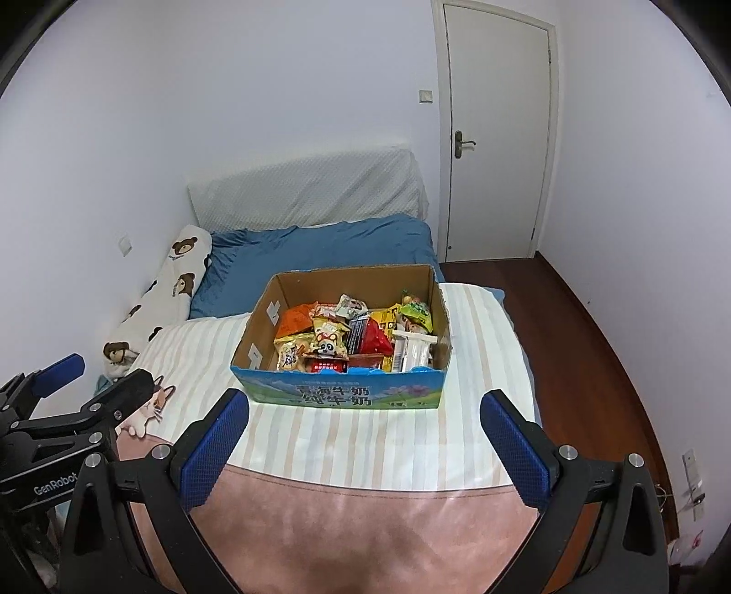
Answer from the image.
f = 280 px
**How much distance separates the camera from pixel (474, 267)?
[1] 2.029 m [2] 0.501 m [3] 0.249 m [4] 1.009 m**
1

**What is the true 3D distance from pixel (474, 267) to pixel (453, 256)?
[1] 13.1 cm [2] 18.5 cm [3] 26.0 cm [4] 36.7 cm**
2

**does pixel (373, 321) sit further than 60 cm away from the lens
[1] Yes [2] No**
2

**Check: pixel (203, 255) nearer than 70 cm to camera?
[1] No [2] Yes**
1

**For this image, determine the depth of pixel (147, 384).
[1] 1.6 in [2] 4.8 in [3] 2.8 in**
2

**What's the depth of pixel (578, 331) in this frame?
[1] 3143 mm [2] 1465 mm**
2

